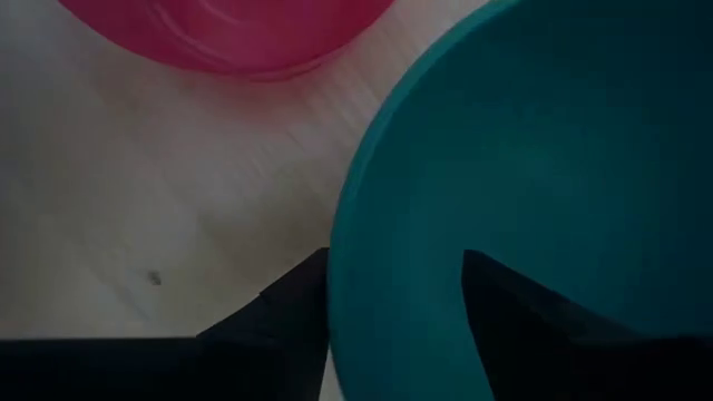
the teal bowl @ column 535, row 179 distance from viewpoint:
4.9 inches
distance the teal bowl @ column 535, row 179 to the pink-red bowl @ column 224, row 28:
5.0 inches
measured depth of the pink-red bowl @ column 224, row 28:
5.4 inches
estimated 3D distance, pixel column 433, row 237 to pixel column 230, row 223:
3.1 inches
